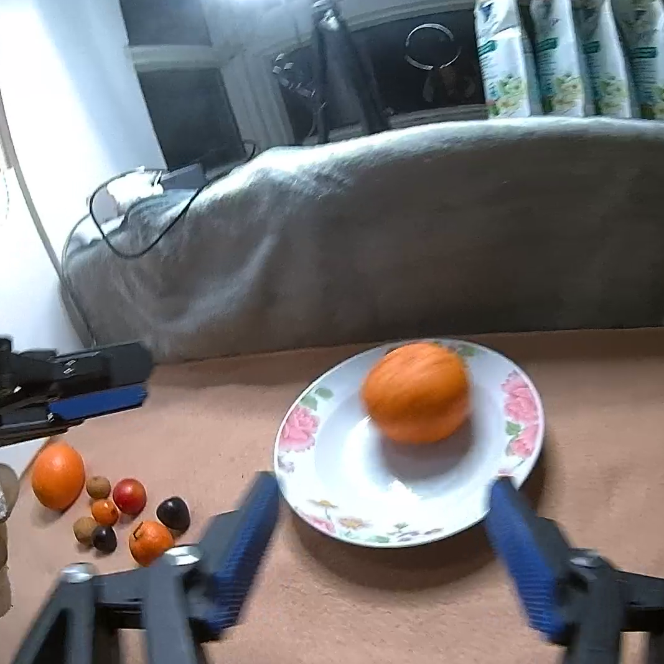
Measured along the camera's axes, the move that sends the white flowered plate @ (x=363, y=488) to where the tiny orange fruit @ (x=152, y=538) is comes to 0.149 m left, 0.041 m down and 0.026 m back.
In image terms, the vertical direction the large orange @ (x=414, y=392) must move to reach the tiny orange fruit @ (x=152, y=538) is down.
The large orange @ (x=414, y=392) is placed, relative to the tiny orange fruit @ (x=152, y=538), to the right in this shot.
